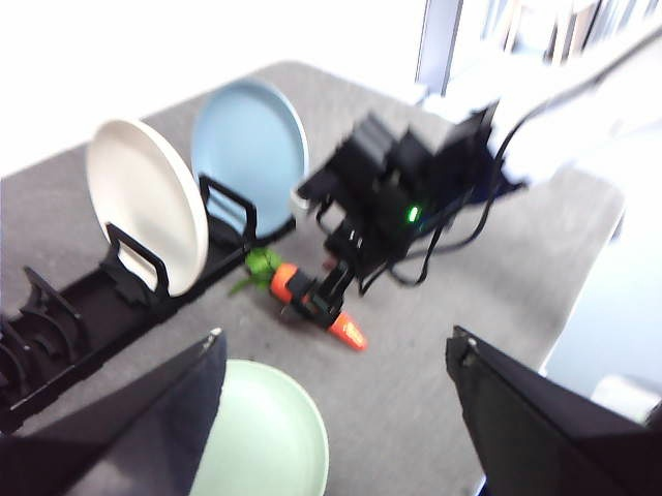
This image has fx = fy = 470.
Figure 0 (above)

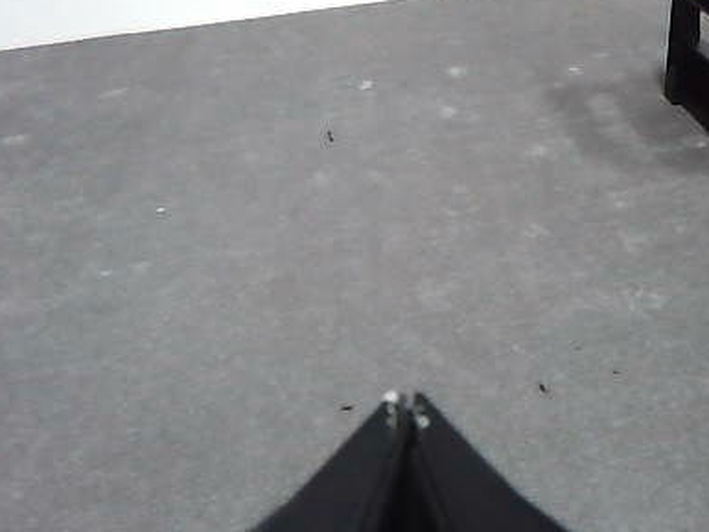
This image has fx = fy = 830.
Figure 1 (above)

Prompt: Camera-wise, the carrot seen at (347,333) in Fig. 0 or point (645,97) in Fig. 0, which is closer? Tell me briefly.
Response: Looks like point (645,97) in Fig. 0.

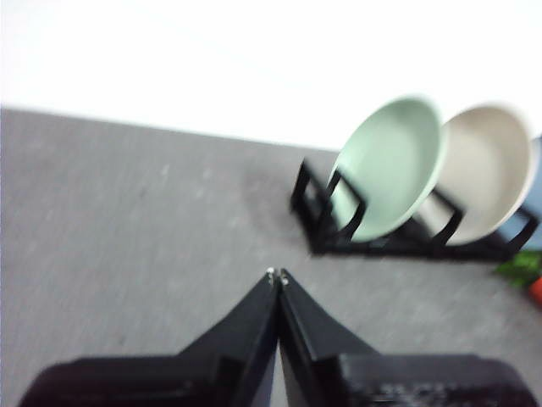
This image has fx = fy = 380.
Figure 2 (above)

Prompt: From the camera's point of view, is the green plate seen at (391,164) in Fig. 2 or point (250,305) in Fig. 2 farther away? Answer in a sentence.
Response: The green plate seen at (391,164) in Fig. 2 is more distant.

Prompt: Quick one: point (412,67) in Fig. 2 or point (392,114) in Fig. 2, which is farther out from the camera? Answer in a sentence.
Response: Point (412,67) in Fig. 2, it's more distant.

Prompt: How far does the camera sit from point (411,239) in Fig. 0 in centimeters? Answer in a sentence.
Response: The depth is 42.9 centimetres.

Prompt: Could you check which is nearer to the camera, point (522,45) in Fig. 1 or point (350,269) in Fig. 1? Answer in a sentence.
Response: The closer one is point (350,269) in Fig. 1.

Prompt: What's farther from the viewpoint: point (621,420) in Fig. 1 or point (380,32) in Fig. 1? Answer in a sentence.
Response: Point (380,32) in Fig. 1 is more distant.

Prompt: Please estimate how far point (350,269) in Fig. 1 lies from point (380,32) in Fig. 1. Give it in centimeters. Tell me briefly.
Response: Looks like 34.9 centimetres.

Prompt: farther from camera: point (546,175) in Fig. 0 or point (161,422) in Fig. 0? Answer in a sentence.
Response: My answer is point (546,175) in Fig. 0.

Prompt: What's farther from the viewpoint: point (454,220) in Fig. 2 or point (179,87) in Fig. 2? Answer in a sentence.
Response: Point (179,87) in Fig. 2 lies farther out.

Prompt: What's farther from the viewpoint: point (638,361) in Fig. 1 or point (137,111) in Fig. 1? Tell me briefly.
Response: Farther: point (137,111) in Fig. 1

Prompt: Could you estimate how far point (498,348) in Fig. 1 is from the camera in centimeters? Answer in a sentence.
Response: Its depth is about 33.4 centimetres.

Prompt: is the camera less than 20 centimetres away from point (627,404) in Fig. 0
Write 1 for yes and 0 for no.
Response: 0

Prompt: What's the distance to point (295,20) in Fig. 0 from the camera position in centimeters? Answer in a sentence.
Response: It's about 112.3 centimetres away.

